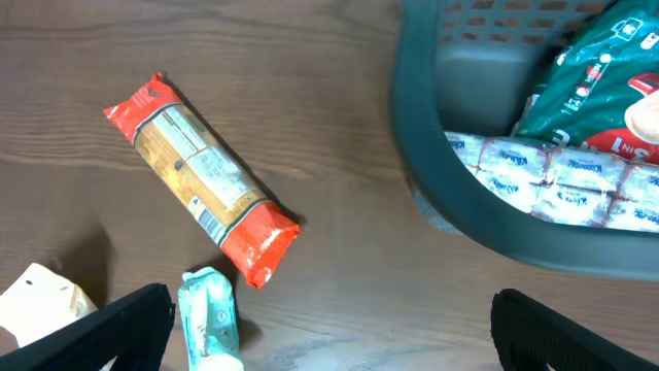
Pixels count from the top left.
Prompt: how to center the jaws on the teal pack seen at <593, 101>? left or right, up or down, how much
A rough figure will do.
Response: 9 in to the right / 0 in up

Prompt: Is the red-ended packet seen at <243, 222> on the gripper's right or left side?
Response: left

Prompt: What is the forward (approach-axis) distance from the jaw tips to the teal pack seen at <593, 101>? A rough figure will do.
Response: 9 in

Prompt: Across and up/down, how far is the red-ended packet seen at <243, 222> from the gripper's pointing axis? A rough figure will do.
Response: 4 in to the left / 5 in down

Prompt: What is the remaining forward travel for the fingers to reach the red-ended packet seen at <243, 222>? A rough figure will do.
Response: 10 in

